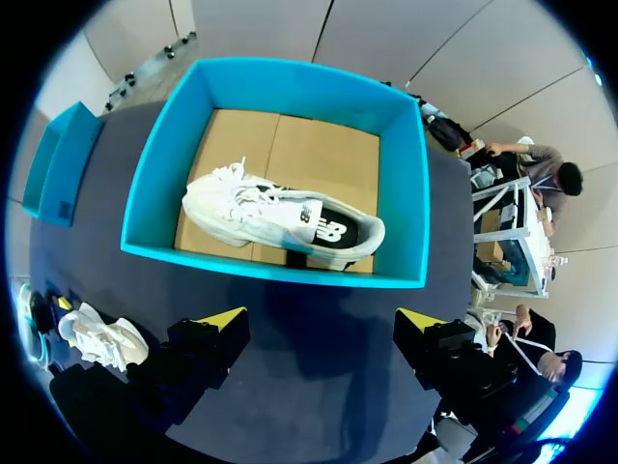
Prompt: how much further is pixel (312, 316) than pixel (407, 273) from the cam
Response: approximately 7.3 centimetres

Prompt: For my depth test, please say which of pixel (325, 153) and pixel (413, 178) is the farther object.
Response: pixel (325, 153)

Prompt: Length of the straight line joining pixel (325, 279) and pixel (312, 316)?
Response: approximately 16.2 centimetres

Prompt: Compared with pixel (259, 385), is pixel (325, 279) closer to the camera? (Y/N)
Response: Y

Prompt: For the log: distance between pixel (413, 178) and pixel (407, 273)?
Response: approximately 13.5 centimetres

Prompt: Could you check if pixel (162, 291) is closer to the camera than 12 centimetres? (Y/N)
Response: N

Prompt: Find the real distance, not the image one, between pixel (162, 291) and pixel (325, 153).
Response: approximately 39.5 centimetres

